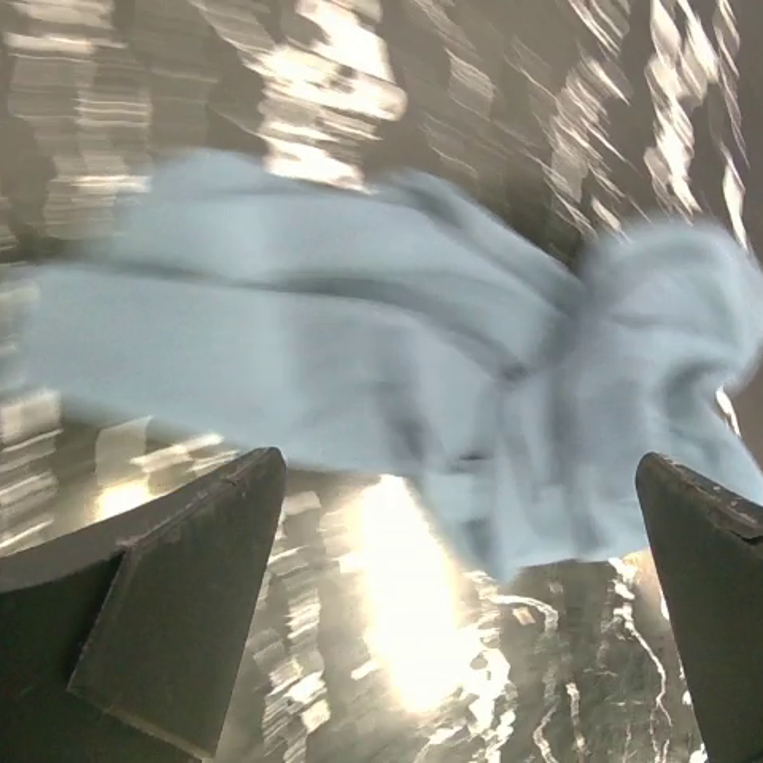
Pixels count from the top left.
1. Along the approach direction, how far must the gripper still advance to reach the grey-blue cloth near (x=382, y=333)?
In the gripper's forward direction, the gap from the tips to the grey-blue cloth measures 12.8 centimetres.
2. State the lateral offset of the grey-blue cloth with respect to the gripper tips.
Seen from the wrist camera, the grey-blue cloth is offset from the fingertips by 4.0 centimetres left.
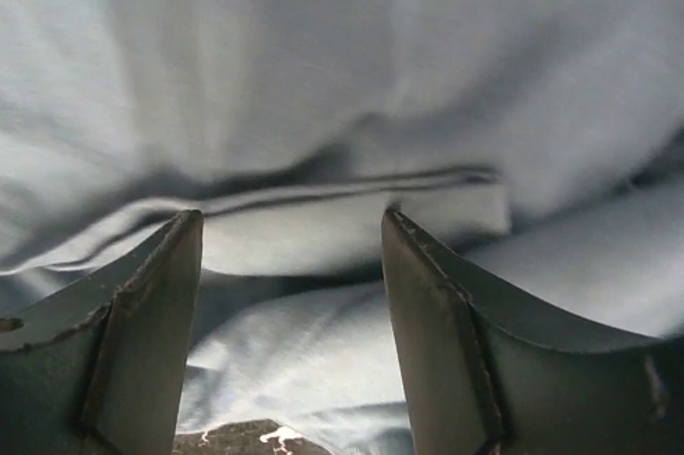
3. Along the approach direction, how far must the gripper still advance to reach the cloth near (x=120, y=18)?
In the gripper's forward direction, the gap from the tips to the cloth measures 3.9 centimetres.
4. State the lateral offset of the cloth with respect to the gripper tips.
Seen from the wrist camera, the cloth is offset from the fingertips by 4.5 centimetres left.
